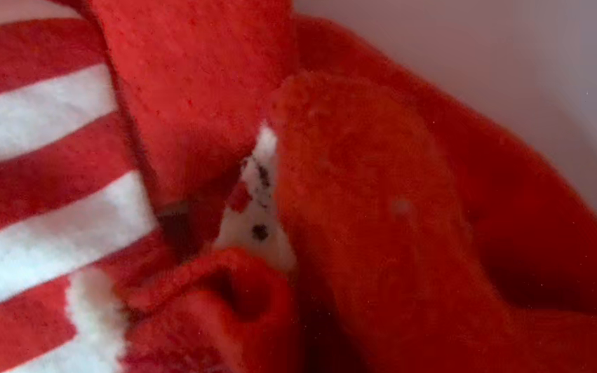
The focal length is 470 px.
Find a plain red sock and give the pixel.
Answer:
[380,239]

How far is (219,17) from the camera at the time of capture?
9.5 cm

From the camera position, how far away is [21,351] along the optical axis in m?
0.109

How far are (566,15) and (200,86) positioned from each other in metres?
0.091

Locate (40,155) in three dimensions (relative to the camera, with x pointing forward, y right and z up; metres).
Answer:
(0.107, -0.060, 0.007)

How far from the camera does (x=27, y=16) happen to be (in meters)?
0.109

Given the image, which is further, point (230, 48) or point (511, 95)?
point (511, 95)

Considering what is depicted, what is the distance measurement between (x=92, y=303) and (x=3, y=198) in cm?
3.1

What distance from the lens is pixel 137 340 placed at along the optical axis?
93 millimetres

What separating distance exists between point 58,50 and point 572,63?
12.6cm

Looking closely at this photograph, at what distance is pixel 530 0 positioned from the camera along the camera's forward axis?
12.0cm

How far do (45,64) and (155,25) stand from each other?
2.9 centimetres

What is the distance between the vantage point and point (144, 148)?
110 millimetres

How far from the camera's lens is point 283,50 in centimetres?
9.4

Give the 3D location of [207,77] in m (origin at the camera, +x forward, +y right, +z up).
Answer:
(0.099, -0.020, 0.022)

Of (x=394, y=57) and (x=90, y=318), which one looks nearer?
(x=90, y=318)

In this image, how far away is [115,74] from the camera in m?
0.114
